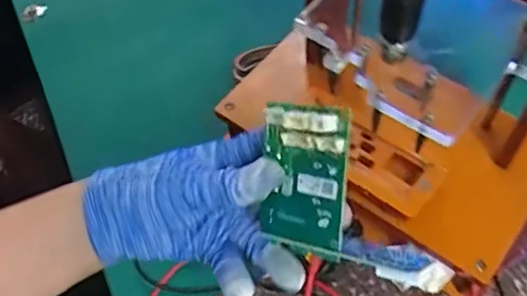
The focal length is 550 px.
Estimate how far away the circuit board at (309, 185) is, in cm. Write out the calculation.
Endpoints: (311, 105), (299, 255)
Physical size ≈ 8.5 cm
Size in pixels = √((311 - 299)² + (255 - 105)²) = 150 px
Depth = focal length · physical size / size in pixels = 550 · 8.5 / 150 = 31.2 cm
